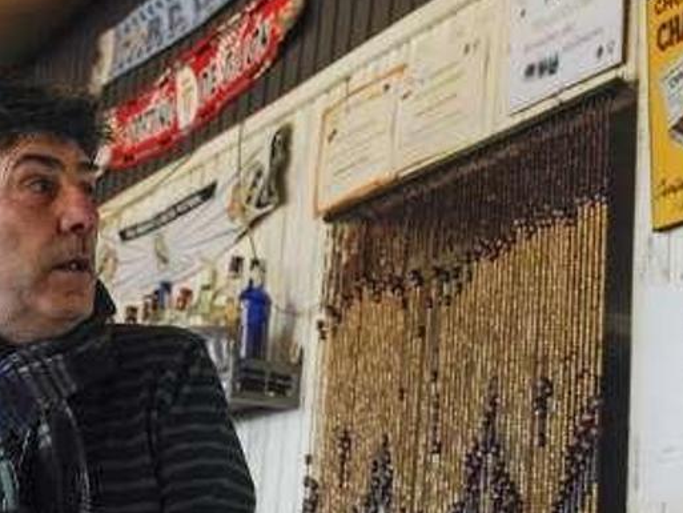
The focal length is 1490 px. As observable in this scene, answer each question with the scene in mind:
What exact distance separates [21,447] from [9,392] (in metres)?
0.05

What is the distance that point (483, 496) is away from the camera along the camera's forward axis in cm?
264

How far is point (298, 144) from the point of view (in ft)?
12.0

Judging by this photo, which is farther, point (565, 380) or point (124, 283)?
point (124, 283)

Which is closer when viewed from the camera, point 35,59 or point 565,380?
point 565,380

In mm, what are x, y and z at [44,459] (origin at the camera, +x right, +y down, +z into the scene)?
(-270, 185, 1383)

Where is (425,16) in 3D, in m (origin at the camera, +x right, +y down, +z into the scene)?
(0.18, -0.52, 3.22)

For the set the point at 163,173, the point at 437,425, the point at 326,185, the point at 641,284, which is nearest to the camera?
the point at 641,284

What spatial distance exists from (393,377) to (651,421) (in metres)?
0.81

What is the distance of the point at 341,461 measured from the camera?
317 cm

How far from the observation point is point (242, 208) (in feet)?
12.5

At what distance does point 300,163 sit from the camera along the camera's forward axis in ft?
11.9

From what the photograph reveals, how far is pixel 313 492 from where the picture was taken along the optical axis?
325cm

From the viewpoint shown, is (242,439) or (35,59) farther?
(35,59)

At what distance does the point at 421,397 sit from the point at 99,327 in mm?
1483

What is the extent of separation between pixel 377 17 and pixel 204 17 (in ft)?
3.36

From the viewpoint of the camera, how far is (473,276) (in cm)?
281

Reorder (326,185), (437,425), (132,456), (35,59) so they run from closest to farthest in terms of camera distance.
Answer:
(132,456), (437,425), (326,185), (35,59)

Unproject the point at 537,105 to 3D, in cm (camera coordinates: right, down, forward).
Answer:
(36, -28, 272)

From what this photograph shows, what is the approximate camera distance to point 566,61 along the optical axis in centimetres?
268

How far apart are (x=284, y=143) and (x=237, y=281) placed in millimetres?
369

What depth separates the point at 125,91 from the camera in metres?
4.90

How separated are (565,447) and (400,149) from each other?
0.92 metres
